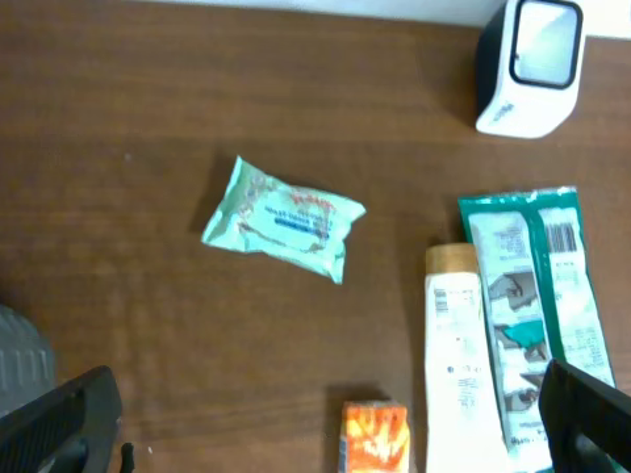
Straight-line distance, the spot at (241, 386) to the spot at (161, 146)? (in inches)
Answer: 9.1
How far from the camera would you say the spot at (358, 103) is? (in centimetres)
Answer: 44.8
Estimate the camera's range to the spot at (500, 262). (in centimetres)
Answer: 40.9
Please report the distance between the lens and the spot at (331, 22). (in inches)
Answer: 18.2
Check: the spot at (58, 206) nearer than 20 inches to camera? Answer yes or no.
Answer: Yes.
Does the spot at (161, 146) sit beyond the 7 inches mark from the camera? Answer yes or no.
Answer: Yes.
